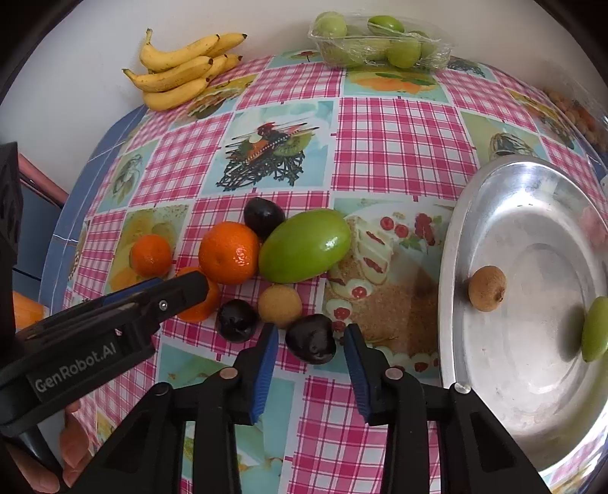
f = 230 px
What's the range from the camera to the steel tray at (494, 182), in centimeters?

approx. 11.0 centimeters

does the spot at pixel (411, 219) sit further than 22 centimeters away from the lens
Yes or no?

no

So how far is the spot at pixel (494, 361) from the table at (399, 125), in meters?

approx. 0.200 meters

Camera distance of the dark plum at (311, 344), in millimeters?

approx. 116 millimeters

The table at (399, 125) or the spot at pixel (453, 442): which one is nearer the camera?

the spot at pixel (453, 442)

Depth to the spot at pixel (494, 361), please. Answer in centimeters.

approx. 10.4 centimeters

